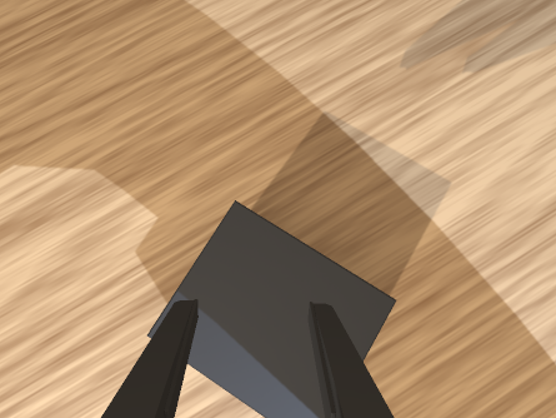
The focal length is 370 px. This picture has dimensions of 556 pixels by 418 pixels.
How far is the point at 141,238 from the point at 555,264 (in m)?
0.226

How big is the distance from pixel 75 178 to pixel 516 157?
10.00 inches

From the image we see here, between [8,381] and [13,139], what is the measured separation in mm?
134

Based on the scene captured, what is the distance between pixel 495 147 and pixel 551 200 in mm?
42

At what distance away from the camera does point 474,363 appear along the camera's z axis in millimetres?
194

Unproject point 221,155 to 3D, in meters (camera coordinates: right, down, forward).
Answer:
(-0.033, -0.031, 0.211)

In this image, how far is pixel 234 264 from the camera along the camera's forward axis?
0.492 feet

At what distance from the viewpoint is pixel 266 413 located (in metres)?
0.140

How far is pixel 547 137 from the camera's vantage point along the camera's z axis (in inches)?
8.57

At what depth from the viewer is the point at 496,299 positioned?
200 millimetres

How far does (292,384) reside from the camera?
5.60 inches

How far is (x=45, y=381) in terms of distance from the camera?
0.187m

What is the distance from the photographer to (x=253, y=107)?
0.217 m

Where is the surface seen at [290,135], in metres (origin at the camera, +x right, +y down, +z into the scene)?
(0.007, -0.043, 0.215)
